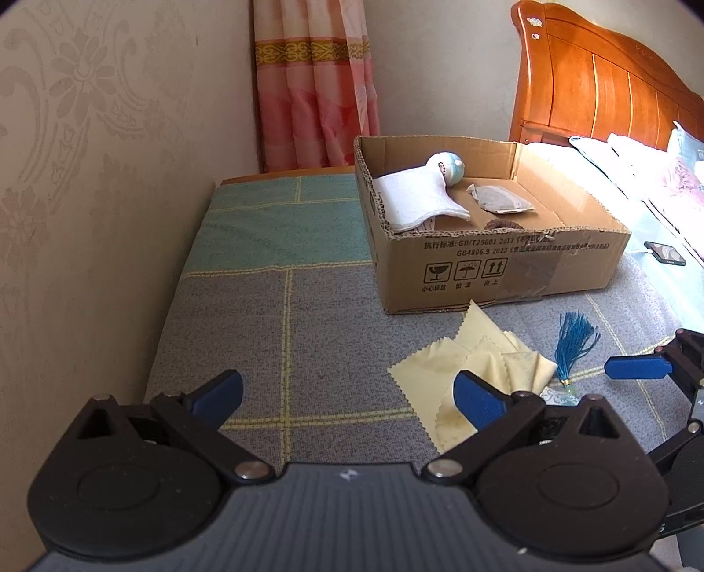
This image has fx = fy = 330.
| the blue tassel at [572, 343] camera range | 23.0 cm. |
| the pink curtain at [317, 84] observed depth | 68.4 cm. |
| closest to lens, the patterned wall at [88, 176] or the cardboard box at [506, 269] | The patterned wall. |
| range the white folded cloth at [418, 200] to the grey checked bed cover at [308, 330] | 17.6 cm. |
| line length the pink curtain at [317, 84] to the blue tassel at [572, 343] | 76.7 cm. |
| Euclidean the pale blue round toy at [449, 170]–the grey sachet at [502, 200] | 7.9 cm. |
